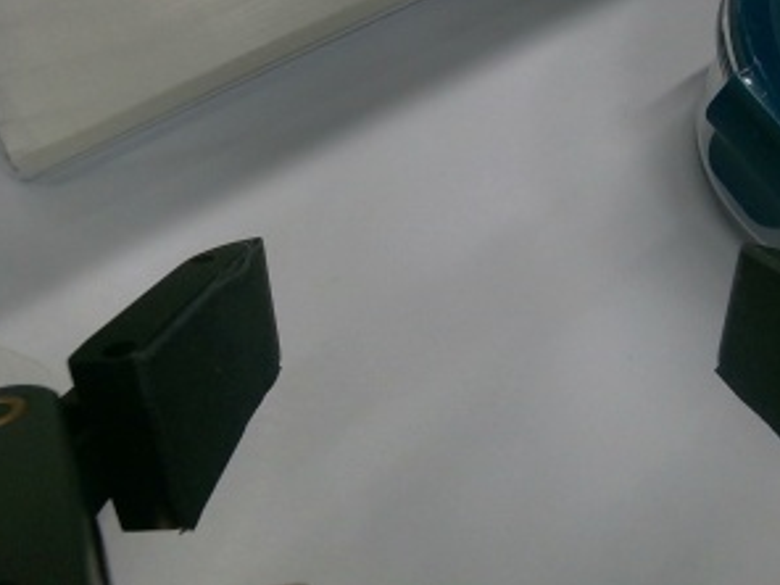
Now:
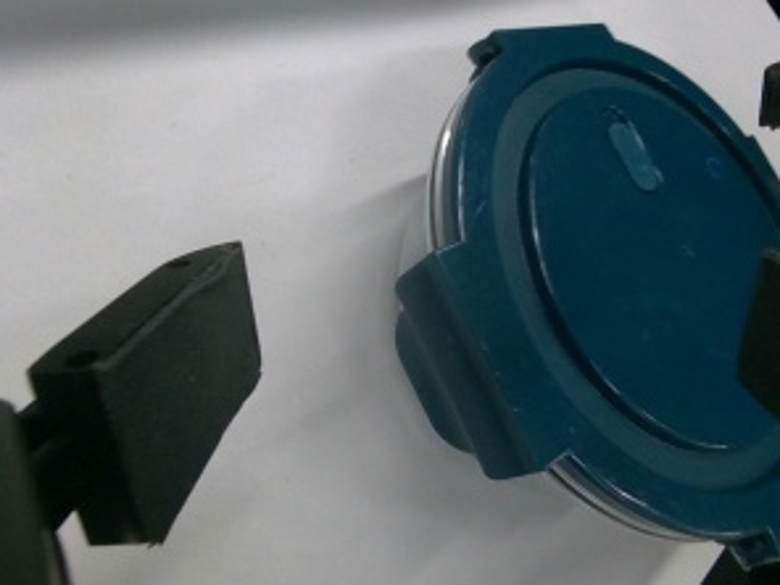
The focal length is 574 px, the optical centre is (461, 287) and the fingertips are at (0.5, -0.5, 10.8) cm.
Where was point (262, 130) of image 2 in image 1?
[559, 89]
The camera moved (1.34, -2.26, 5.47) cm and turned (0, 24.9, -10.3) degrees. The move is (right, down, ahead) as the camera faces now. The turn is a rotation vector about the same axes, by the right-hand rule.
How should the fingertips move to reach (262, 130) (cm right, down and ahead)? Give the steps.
In image 1: (559, 89)
Lens distortion: small
Corrected for the turn = (559, 89) rotated by (0, -24.9, 10.3) degrees = (341, 85)
Parallax in x = 341 − 262 = 79 px
Pixels from centre = 341 − 461 = -120 px
Depth = (focal length × move right − pixels from centre × move ahead) ÷ parallax = (574 × 1.34 − (-120) × 5.47) ÷ 79 = (769.16 − (-656.4)) ÷ 79 = 1425.56 ÷ 79 = 18.0 cm
Right of the camera = (x − centre x) × depth ÷ focal length = (262 − 461) × 18.0 ÷ 574 = -6.2 cm
Down from the camera = (y − centre y) × depth ÷ focal length = (130 − 287) × 18.0 ÷ 574 = -4.9 cm
Offset = (right, down, depth) − fingertips = (-6.2, -4.9, 18.0) − (0.5, -0.5, 10.8) = (-6.7, -4.4, 7.2) cm
Between the fingers? no
